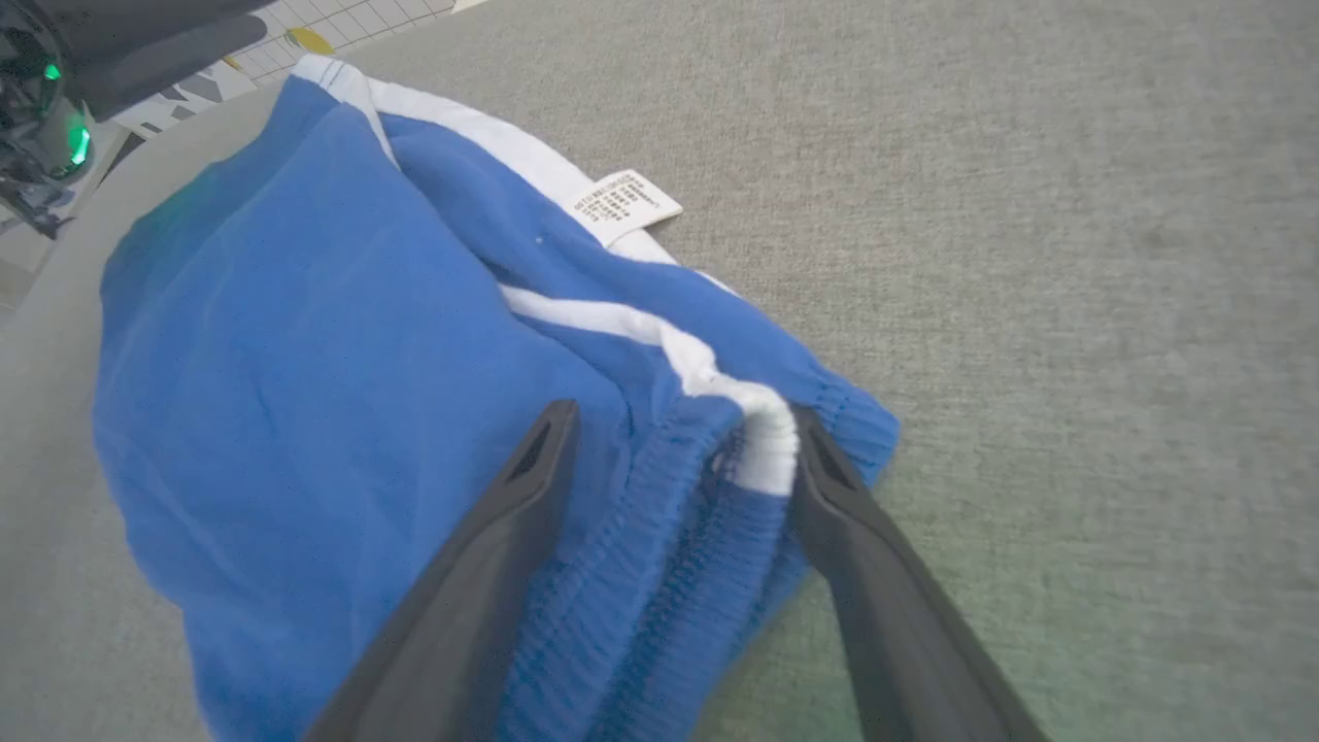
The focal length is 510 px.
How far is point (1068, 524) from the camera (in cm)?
8.6
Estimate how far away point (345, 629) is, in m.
0.118
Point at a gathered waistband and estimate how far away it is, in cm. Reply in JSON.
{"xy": [660, 536], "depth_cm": 8.7}
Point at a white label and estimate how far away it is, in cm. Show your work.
Location: (624, 201)
Edge pixels: (581, 222), (657, 188)
Size in pixels = √((657 - 581)² + (222 - 188)²) = 83 px
True size ≈ 2.4 cm
Distance = focal length × true size / size in pixels = 510 × 2.4 / 83 = 14.7 cm
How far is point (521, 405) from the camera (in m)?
0.118
